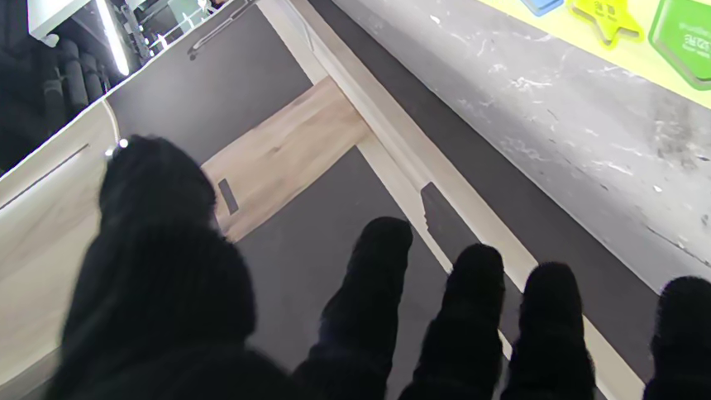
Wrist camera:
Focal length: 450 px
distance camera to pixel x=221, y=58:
40.4 inches
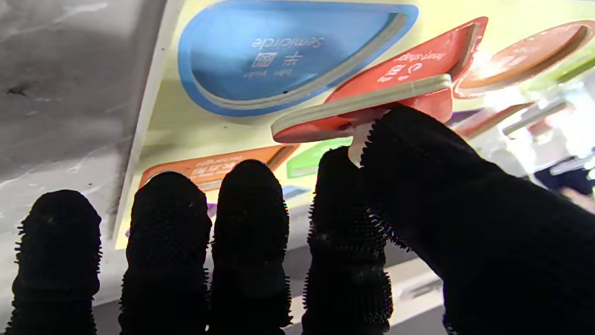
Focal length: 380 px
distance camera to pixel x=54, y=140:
3.5 inches
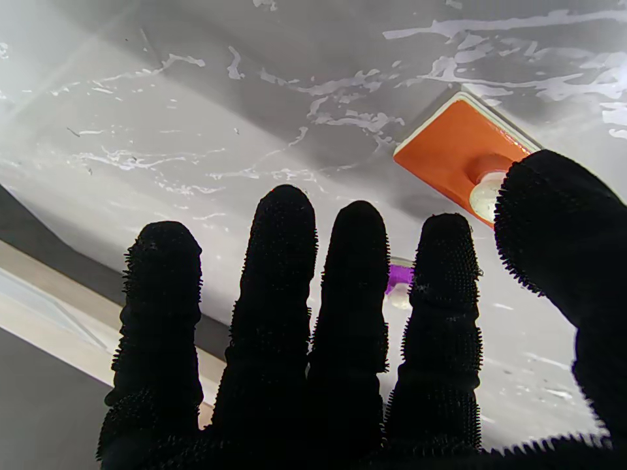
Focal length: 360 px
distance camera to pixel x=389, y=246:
6.4 inches
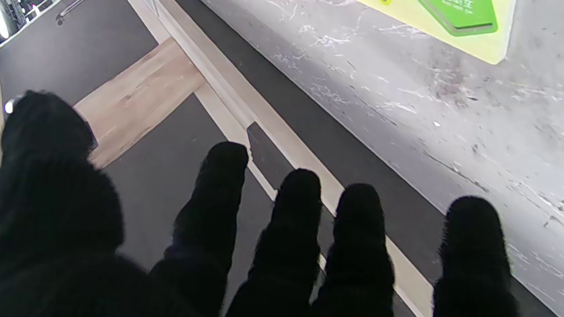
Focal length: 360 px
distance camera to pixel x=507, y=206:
14.0 inches
